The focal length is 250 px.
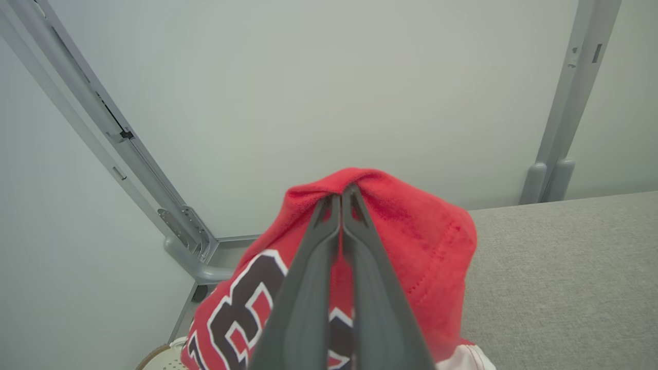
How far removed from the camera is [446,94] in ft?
1.661

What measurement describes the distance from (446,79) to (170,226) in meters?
0.735

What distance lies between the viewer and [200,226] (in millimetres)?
768

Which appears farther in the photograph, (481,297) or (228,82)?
(228,82)

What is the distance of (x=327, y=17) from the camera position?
17.54 inches

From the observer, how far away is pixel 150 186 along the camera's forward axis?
616 mm

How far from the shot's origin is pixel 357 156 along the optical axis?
0.607 meters

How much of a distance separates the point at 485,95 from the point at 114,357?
891 mm

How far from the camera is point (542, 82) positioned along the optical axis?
474 mm

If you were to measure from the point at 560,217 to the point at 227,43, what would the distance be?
24.68 inches

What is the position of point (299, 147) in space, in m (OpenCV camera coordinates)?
(-0.070, -0.074, 0.606)

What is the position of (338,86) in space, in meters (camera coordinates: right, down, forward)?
(0.020, -0.188, 0.517)

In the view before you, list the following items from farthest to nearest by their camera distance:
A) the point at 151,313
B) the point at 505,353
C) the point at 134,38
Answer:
the point at 151,313 → the point at 134,38 → the point at 505,353

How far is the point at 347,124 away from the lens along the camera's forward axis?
562 millimetres

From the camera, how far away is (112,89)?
54.5 centimetres

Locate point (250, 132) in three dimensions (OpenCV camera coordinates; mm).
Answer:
(-186, -108, 592)

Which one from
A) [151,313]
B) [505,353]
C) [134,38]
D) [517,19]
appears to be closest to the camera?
[505,353]

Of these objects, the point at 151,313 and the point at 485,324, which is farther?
the point at 151,313

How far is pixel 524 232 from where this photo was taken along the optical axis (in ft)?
1.085

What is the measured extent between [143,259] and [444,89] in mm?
745

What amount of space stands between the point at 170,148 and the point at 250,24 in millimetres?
374

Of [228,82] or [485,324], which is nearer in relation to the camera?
[485,324]

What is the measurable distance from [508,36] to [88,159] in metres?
0.813
